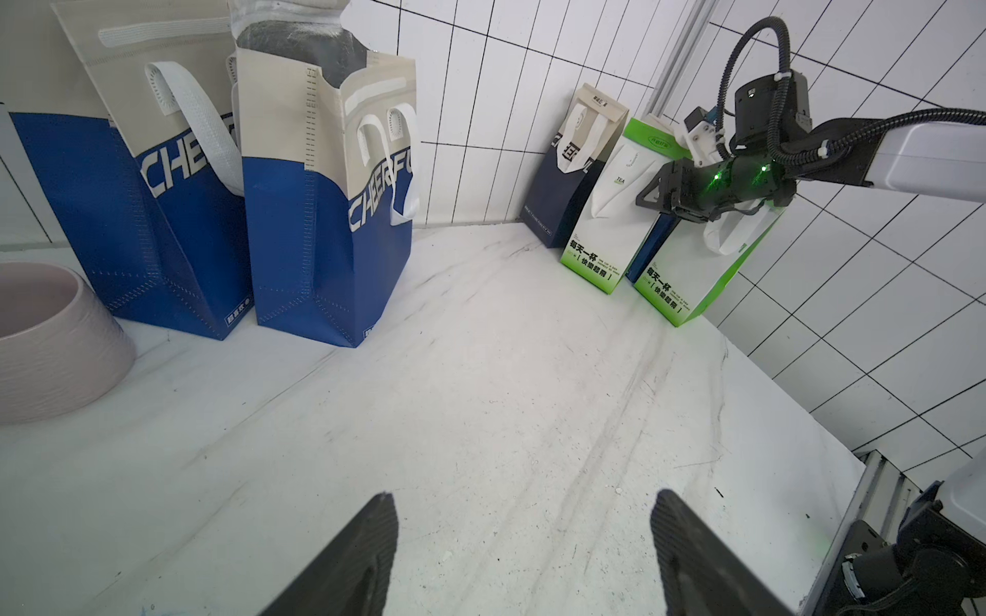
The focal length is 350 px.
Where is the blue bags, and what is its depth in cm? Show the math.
Position in the image: (319, 239)
Opposite edges: (244, 176), (417, 166)
Span in the image = sqrt((417 - 244)^2 + (176 - 166)^2) = 173 px
Real span ≈ 17.4 cm
Distance = focal length * real span / span in the image = 350 * 17.4 / 173 = 35.2 cm
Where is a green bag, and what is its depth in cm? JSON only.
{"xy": [689, 250], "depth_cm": 62.7}
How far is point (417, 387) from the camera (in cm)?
40.7
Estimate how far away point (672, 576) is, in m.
0.080
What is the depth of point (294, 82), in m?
0.265
